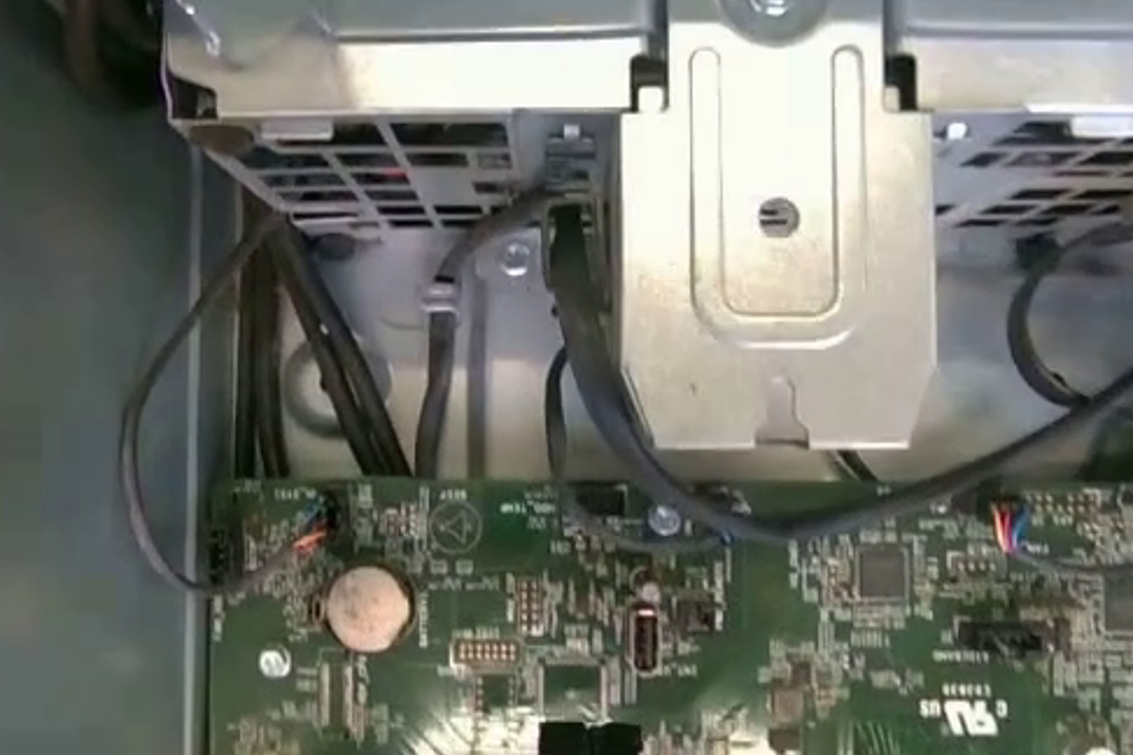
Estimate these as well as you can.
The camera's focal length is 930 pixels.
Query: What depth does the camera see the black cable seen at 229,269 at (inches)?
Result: 8.2
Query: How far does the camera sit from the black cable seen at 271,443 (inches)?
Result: 9.4
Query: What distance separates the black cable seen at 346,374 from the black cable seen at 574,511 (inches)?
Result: 2.7
